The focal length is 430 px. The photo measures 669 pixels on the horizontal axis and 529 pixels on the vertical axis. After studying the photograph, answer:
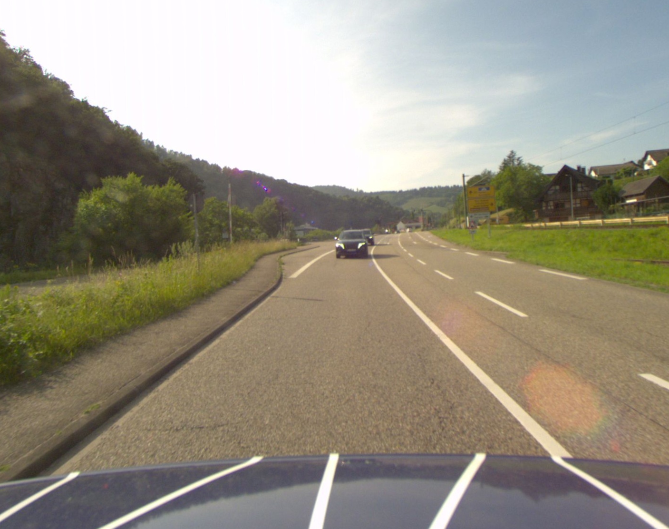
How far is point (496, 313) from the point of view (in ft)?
28.5

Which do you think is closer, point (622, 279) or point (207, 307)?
point (207, 307)

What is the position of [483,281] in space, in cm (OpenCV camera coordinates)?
(462, 51, 1349)

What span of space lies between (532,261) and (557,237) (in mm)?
9433

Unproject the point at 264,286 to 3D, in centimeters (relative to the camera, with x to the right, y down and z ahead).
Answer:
(-212, 64, 1313)

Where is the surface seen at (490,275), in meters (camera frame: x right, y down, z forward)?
(5.41, 0.36, 14.97)

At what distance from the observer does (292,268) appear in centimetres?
2074

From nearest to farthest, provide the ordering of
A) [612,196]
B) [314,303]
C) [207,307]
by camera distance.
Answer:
[207,307] → [314,303] → [612,196]

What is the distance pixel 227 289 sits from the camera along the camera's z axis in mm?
12490

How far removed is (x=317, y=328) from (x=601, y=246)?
19.0m

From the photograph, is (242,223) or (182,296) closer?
(182,296)

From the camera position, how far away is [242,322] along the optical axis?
845 centimetres

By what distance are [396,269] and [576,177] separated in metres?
62.8

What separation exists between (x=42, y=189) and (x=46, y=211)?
189 inches

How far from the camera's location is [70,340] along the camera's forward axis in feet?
19.8

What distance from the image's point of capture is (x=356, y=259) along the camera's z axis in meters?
25.6

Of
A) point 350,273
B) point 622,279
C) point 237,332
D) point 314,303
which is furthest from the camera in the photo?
point 350,273

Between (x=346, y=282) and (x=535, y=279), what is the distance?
5.86m

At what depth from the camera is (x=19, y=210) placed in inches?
2950

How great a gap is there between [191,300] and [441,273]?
985 cm

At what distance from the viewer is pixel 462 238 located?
4419cm

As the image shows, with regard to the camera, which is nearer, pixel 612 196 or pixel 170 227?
pixel 170 227

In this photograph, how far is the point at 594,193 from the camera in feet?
220
